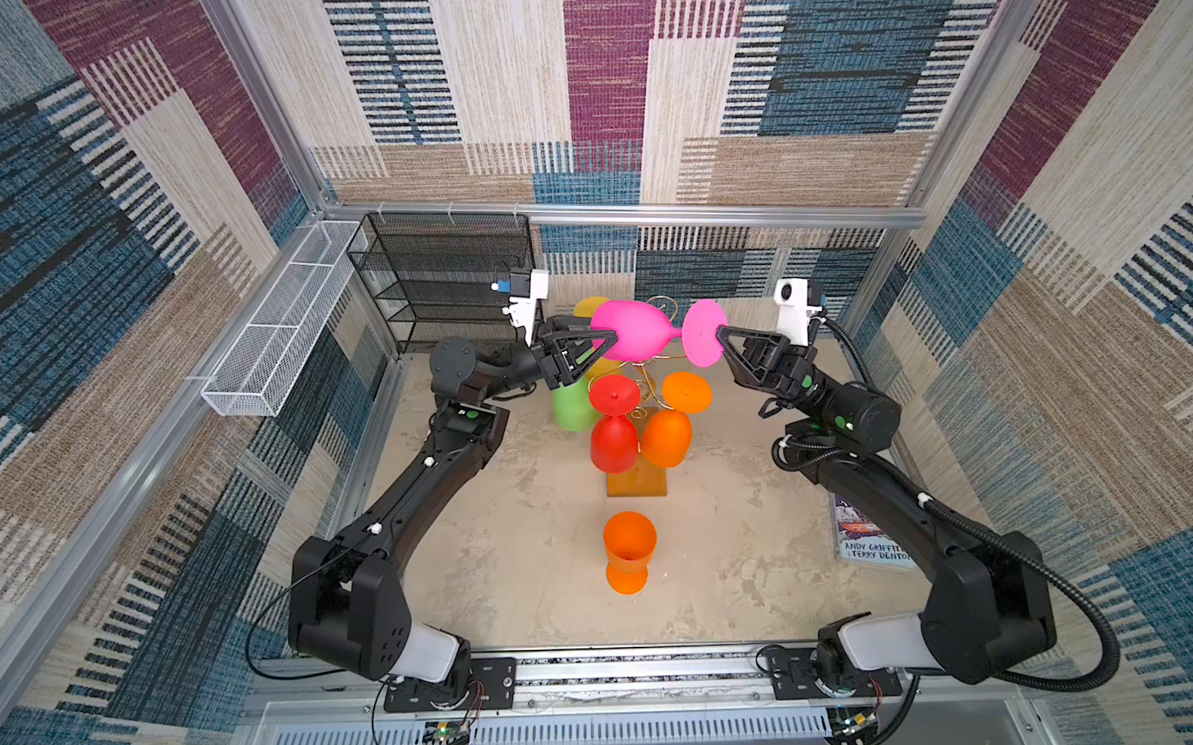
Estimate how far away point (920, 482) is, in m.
1.002
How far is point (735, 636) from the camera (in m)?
0.796
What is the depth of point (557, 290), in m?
1.154
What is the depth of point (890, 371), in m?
1.094
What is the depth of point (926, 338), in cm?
96.7
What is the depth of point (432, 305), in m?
1.166
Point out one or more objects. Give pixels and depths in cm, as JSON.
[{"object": "dark orange plastic wine glass", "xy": [630, 539], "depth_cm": 79.6}]
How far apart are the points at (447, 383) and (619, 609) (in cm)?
53.4
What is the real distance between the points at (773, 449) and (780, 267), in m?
0.648
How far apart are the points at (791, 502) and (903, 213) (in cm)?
64.4
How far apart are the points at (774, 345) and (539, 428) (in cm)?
63.7
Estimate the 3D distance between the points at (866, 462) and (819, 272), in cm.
70.5
